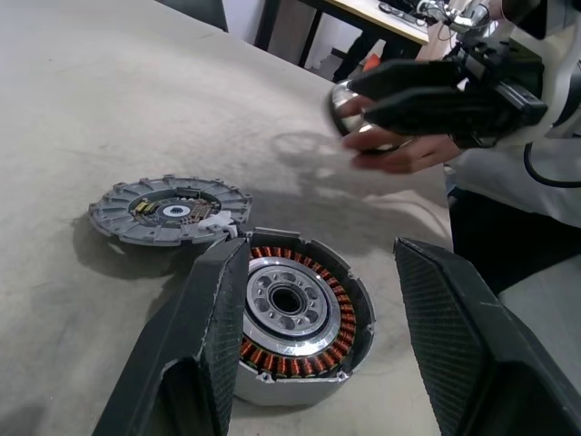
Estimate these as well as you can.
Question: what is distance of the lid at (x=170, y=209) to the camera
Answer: 0.194 meters, roughly.

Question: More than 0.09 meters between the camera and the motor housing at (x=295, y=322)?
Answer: yes

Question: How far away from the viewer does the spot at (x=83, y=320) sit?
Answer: I'd say 0.147 meters.

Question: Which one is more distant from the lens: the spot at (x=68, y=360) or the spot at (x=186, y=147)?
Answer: The spot at (x=186, y=147), by depth.

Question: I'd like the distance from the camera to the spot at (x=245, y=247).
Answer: Roughly 0.108 meters from the viewpoint.

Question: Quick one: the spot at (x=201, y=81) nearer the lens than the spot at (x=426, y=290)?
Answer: no

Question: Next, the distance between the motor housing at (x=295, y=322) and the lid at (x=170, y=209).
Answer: It comes to 0.093 meters.

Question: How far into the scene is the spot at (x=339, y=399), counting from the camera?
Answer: It's about 0.157 meters away.

